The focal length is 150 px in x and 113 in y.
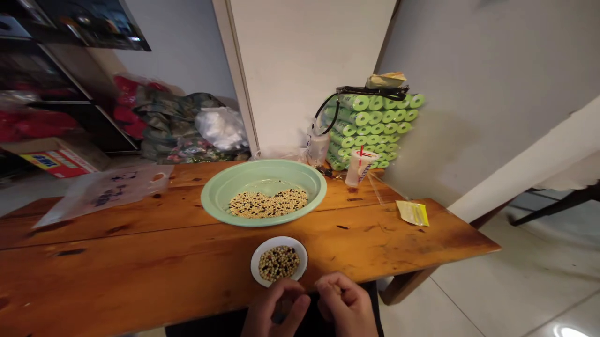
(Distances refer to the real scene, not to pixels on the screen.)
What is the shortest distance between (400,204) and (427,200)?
12.9 centimetres

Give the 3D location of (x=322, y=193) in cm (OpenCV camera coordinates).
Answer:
(5.0, 8.5, 40.7)

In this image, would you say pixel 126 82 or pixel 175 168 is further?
pixel 126 82

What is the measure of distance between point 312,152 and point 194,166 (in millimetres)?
584

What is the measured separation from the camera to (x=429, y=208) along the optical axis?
0.50m

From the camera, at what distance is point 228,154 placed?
1.17 meters

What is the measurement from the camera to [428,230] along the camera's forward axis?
0.42 m

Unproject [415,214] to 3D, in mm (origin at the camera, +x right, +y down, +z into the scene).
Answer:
(354, 186, 468)

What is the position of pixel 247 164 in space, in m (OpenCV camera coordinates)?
(-0.209, -0.029, 0.548)

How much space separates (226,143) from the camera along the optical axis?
3.369ft

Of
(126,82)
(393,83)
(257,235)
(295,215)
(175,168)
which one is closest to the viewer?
(295,215)

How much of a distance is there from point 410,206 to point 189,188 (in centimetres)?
79.8

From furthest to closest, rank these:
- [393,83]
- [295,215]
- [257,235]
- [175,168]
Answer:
[175,168] > [393,83] > [257,235] > [295,215]

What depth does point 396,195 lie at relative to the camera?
560 mm

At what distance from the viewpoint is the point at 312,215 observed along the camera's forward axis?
0.45 m

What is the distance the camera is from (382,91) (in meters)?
0.45

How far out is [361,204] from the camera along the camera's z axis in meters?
0.50

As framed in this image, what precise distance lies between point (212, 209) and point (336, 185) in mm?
429

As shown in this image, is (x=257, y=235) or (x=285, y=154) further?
(x=285, y=154)

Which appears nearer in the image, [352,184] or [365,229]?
[365,229]

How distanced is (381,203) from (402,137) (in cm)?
39.2

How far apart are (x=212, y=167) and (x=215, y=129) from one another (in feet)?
1.34

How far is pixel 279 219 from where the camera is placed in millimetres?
332
